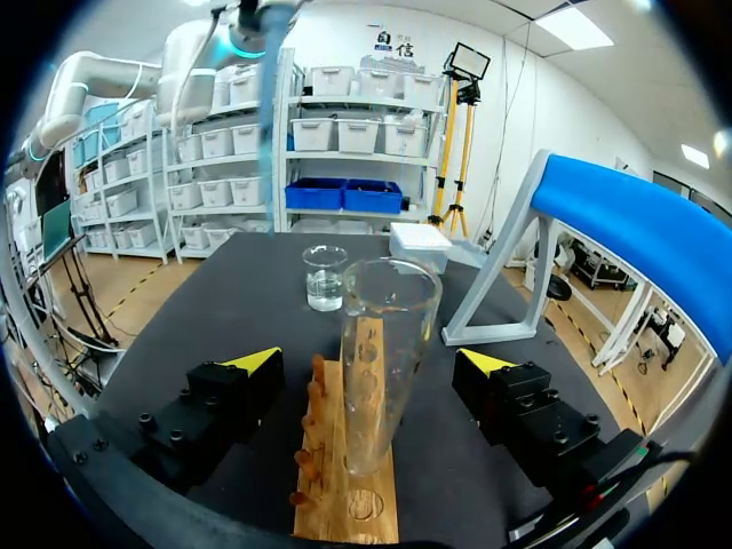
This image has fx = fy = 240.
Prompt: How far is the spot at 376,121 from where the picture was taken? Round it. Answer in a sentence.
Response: The spot at 376,121 lies at roughly 1.4 m from the camera.

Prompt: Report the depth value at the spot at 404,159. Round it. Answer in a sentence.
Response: Looking through the camera, the spot at 404,159 is about 1.5 m away.

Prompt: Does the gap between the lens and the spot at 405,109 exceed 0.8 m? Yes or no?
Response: yes

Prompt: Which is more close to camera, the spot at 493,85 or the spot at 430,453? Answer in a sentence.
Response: Weighing the spot at 493,85 against the spot at 430,453 for camera distance, the nearer is the spot at 430,453.

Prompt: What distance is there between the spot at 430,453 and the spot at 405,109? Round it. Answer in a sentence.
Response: The real-world distance between the spot at 430,453 and the spot at 405,109 is approximately 2.0 m.

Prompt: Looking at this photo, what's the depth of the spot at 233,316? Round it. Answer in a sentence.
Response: The camera sees the spot at 233,316 at a depth of 0.3 m.

